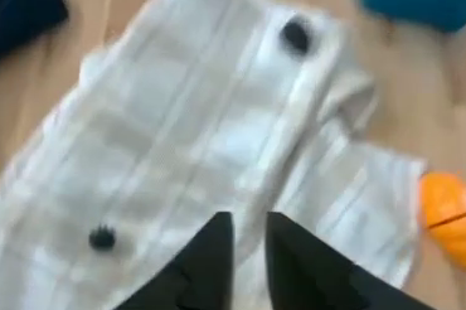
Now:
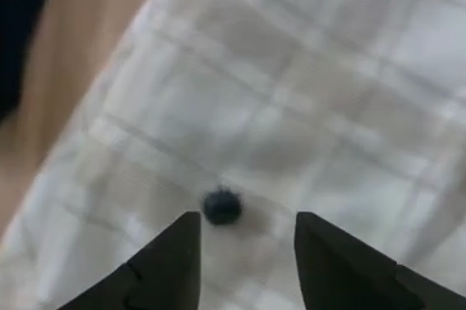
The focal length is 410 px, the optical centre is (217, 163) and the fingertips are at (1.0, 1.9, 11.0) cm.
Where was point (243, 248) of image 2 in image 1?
[116, 268]
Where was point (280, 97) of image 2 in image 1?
[141, 170]
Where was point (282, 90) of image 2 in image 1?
[143, 165]
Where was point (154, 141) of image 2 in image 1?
[57, 196]
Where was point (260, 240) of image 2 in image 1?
[127, 262]
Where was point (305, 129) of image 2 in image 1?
[157, 190]
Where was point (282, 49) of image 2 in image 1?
[143, 141]
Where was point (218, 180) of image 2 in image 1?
[100, 222]
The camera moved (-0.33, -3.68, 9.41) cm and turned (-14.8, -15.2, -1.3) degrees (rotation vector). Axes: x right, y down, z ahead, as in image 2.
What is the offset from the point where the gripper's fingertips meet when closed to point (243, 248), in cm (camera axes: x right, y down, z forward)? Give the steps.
In image 1: (116, 268)
Lens distortion: small
Without the rotation = (116, 268) rotated by (14.8, 15.2, 1.3) degrees = (228, 157)
Shift in y = 157 − 248 = -91 px
Pixels from centre = 157 − 163 = -6 px
Depth = (focal length × move down − pixels from centre × move ahead) ÷ shift = (410 × (-3.68) − (-6) × 9.41) ÷ (-91) = (-1508.8 − (-56.46)) ÷ (-91) = -1452.34 ÷ (-91) = 16.0 cm
Right of the camera = (x − centre x) × depth ÷ focal length = (243 − 217) × 16.0 ÷ 410 = 1.0 cm
Down from the camera = (y − centre y) × depth ÷ focal length = (248 − 163) × 16.0 ÷ 410 = 3.3 cm
Offset = (right, down, depth) − fingertips = (1.0, 3.3, 16.0) − (1.0, 1.9, 11.0) = (0.0, 1.4, 5.0) cm
Between the fingers? no
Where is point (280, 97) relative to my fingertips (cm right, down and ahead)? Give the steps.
In image 1: (141, 170)
Lens distortion: small
Without the rotation = (141, 170) rotated by (14.8, 15.2, 1.3) degrees = (252, 62)
Shift in y = 62 − 97 = -35 px
Pixels from centre = 62 − 163 = -101 px
Depth = (focal length × move down − pixels from centre × move ahead) ÷ shift = (410 × (-3.68) − (-101) × 9.41) ÷ (-35) = (-1508.8 − (-950.41)) ÷ (-35) = -558.39 ÷ (-35) = 16.0 cm
Right of the camera = (x − centre x) × depth ÷ focal length = (280 − 217) × 16.0 ÷ 410 = 2.5 cm
Down from the camera = (y − centre y) × depth ÷ focal length = (97 − 163) × 16.0 ÷ 410 = -2.6 cm
Offset = (right, down, depth) − fingertips = (2.5, -2.6, 16.0) − (1.0, 1.9, 11.0) = (1.5, -4.5, 5.0) cm
Between the fingers? no
